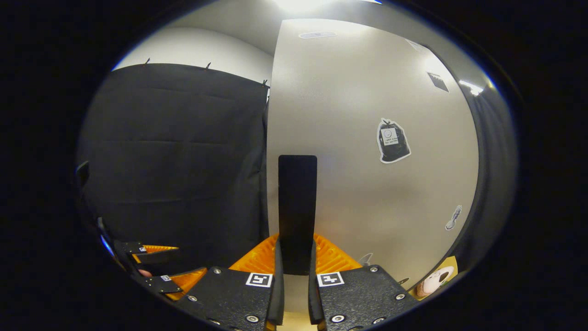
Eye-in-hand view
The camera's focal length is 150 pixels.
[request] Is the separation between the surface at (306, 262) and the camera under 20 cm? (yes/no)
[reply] yes
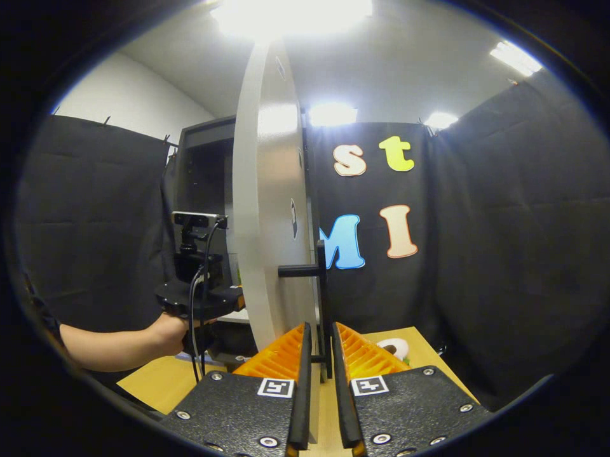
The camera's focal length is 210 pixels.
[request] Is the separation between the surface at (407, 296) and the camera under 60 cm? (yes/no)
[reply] no
